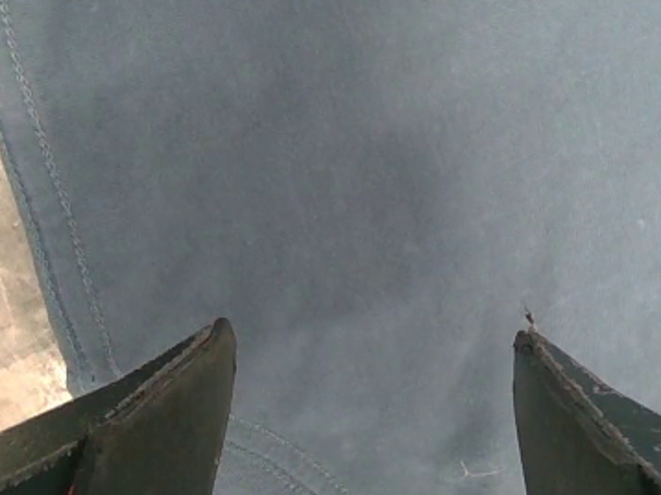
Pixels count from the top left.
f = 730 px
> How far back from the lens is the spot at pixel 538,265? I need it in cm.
The depth at the spot at pixel 538,265 is 20.2 cm.
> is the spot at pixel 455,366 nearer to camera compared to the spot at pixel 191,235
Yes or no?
No.
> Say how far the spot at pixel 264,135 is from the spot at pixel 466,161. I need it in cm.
distance from the spot at pixel 264,135 to the spot at pixel 466,161 is roughly 5.3 cm
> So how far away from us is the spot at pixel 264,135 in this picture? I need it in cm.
The depth of the spot at pixel 264,135 is 17.5 cm.
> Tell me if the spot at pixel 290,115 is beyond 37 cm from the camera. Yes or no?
No.
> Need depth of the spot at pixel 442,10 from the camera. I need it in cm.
The spot at pixel 442,10 is at a depth of 17.6 cm.
